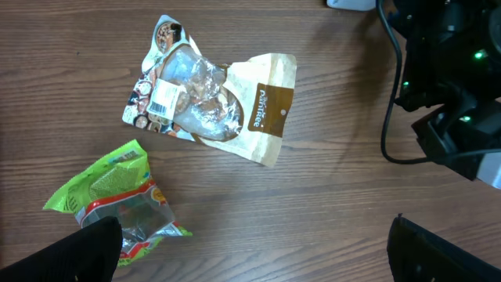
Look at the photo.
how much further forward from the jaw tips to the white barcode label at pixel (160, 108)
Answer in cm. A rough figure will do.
about 26 cm
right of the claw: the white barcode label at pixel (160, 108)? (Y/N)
N
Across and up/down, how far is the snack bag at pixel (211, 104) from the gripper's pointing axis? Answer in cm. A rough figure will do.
6 cm left; 4 cm down
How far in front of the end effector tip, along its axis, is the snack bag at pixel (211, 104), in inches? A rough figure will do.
about 11 in
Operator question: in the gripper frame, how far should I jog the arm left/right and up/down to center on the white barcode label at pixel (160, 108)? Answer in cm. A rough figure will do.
12 cm left; 4 cm down
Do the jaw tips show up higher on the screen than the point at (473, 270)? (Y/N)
Y
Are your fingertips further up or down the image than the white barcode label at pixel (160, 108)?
down
